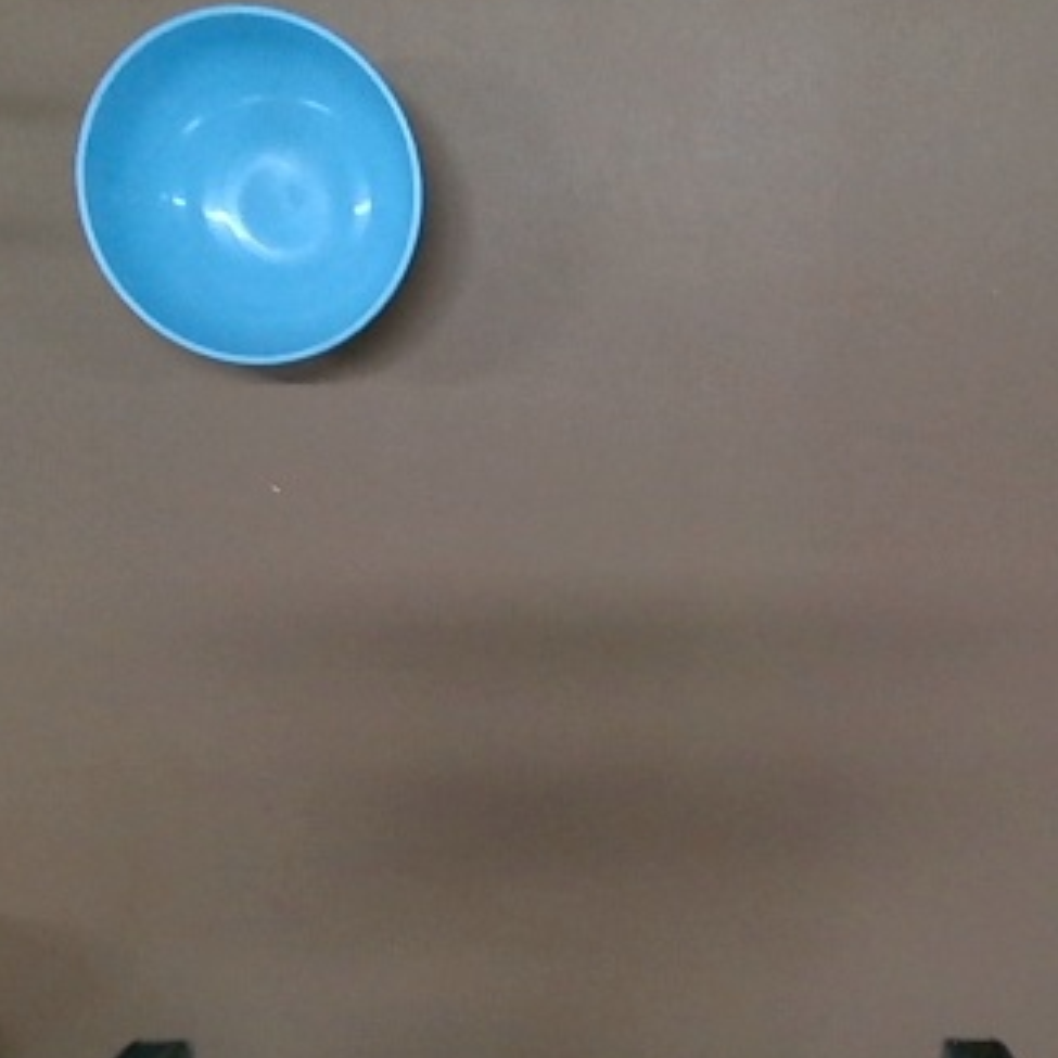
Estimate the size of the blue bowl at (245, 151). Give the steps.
Real span ≈ 13.8 cm
Opposite edges: (249, 8), (249, 362)
Span in the image = 362 − 8 = 354 px
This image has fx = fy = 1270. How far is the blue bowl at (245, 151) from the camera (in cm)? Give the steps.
Distance from the camera = focal length × real span ÷ span in the image = 1270 × 13.8 ÷ 354 = 49.5 cm
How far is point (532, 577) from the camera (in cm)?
57.8
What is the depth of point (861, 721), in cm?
59.3
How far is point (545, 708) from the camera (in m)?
0.59
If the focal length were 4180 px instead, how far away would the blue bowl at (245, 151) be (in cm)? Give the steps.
Distance from the camera = focal length × real span ÷ span in the image = 4180 × 13.8 ÷ 354 = 162.9 cm
